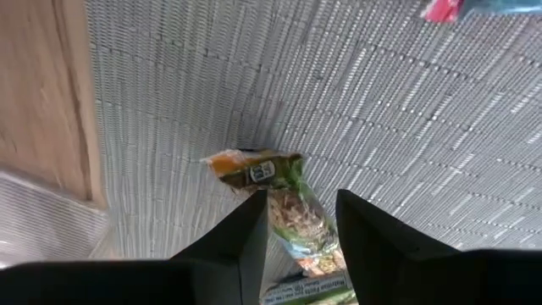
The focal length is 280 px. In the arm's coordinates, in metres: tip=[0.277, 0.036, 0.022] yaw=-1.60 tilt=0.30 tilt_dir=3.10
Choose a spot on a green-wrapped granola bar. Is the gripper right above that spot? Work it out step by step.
Green-wrapped granola bar: at (292, 213)
Where the gripper would land: (298, 171)
Gap right in the image ~ -0.002 m
Gap up in the image ~ -0.018 m
Image right, in the arm's axes = (cos(yaw), sin(yaw)) = (cos(-1.60), sin(-1.60)) = (-0.029, -1.000)
Image up, in the arm's axes = (-sin(yaw), cos(yaw)) = (1.000, -0.029)
Move = gap right * image right + gap up * image up = -0.002 * (-0.029, -1.000) + (-0.018) * (1.000, -0.029) = (-0.018, 0.003) m
Target = tip + move = (0.277, 0.036) + (-0.018, 0.003) = (0.259, 0.039) m
Length of the move = sqrt((-0.018)**2 + 0.003**2) = 0.018 m
Lined up (within 0.02 m)? 0.018 < 0.02, so yes
